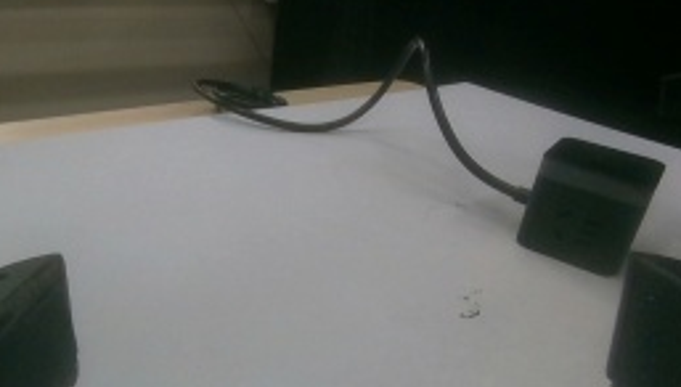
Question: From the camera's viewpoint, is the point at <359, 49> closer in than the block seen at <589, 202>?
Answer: No.

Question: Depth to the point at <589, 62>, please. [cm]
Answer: About 87.3 centimetres.

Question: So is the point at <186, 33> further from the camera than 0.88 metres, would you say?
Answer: Yes.

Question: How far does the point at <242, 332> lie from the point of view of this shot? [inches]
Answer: About 9.5 inches.

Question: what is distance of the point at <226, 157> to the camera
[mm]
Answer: About 412 millimetres.

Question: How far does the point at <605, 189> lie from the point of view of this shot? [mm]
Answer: About 323 millimetres.

